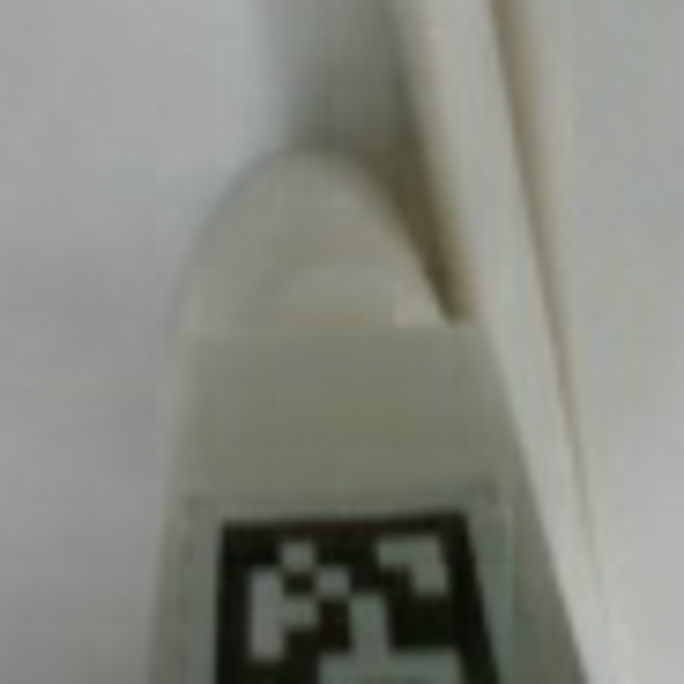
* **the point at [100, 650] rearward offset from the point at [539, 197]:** 3.3 cm
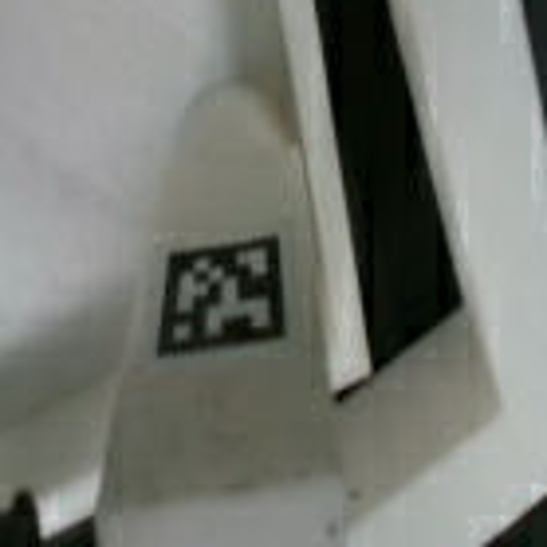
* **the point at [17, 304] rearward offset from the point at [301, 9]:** 3.3 cm
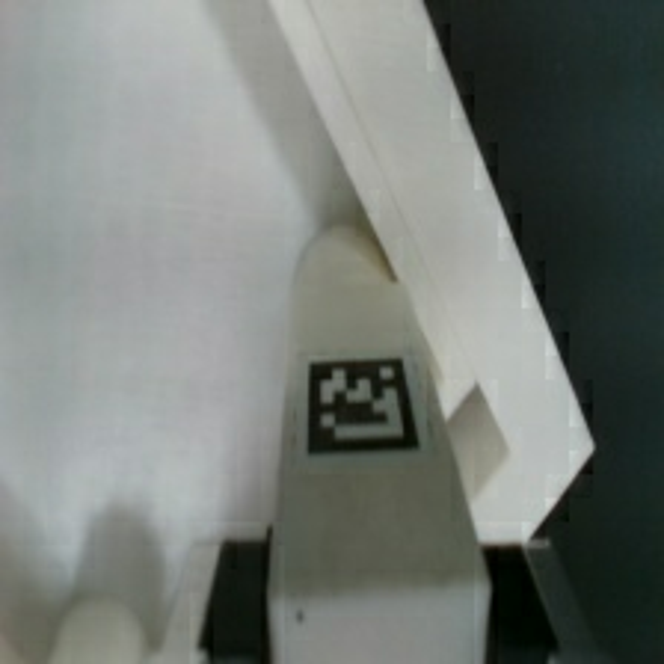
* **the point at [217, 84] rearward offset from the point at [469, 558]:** 7.2 cm
